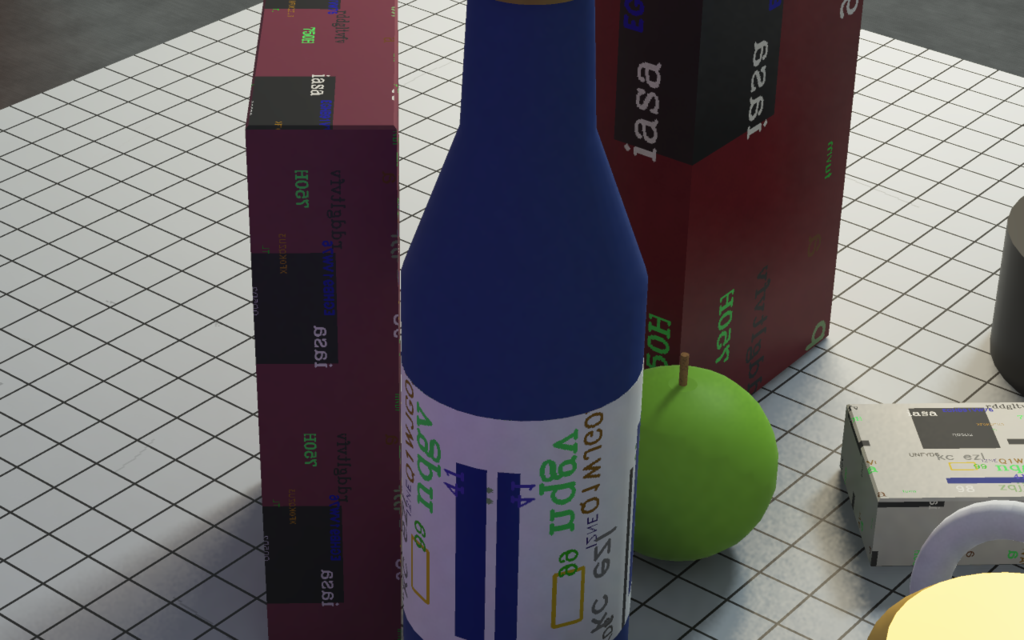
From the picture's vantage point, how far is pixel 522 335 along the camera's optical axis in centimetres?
51.9

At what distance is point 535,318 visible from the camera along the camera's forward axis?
1.701ft

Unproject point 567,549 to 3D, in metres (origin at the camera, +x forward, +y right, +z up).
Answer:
(0.552, 0.014, -0.056)

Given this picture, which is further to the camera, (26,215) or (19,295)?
(26,215)

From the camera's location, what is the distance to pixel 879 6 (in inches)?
118.95

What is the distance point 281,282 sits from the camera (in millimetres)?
581

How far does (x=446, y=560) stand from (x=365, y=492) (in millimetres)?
62

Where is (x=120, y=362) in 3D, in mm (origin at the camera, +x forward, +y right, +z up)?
(770, -134, -14)

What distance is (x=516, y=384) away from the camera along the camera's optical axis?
0.526 metres

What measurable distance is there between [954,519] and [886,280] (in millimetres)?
271

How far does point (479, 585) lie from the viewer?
0.557 metres

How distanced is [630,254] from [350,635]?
0.167 m

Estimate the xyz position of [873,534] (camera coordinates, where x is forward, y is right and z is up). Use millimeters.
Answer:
(671, 108, -64)

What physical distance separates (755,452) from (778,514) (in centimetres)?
5.2

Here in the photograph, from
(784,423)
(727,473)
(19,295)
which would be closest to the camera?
(727,473)

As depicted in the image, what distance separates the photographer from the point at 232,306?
2.640 feet

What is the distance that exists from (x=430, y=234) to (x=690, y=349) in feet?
0.650

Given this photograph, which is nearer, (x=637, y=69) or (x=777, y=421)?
(x=637, y=69)

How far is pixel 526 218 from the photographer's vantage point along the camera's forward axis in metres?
0.514

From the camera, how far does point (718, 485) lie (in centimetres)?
64.6

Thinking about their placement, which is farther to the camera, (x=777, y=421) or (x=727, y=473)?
(x=777, y=421)

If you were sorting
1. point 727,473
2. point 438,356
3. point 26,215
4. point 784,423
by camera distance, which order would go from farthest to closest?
1. point 26,215
2. point 784,423
3. point 727,473
4. point 438,356

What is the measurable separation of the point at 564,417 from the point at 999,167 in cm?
43.2
